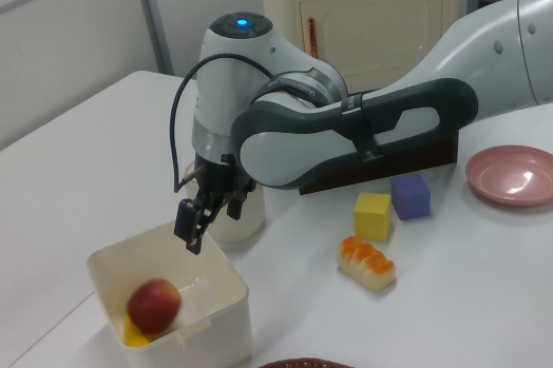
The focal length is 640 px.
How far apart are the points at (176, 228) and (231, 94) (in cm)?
22.3
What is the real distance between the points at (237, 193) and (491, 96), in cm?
40.7
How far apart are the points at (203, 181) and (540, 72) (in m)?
0.440
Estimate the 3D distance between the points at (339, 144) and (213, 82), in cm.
17.8
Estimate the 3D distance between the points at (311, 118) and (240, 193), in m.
0.298
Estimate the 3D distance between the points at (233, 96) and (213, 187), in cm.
15.1
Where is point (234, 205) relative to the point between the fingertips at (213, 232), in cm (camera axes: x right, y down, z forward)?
2.9, -3.9, 1.5
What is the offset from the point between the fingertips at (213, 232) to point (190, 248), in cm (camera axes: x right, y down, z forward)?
-2.3, 1.5, -5.1
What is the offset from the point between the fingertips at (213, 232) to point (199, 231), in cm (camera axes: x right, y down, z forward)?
-0.6, -1.1, -7.2
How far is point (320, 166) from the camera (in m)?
0.656
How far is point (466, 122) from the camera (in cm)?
61.7
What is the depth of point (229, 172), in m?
0.812
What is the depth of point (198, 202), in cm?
83.4
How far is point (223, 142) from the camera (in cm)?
77.1
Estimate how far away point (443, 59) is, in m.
0.610
